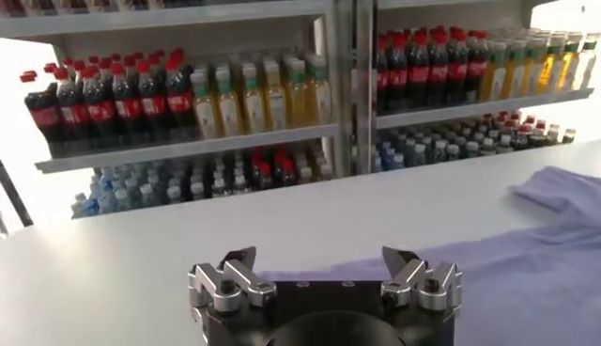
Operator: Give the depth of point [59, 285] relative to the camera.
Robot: 31.0 cm
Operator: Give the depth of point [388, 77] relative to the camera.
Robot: 99.9 cm
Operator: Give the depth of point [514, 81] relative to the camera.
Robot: 107.8 cm
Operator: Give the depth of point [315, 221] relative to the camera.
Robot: 38.9 cm
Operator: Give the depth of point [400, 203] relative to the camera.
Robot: 41.5 cm
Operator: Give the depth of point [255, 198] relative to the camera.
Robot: 44.8 cm
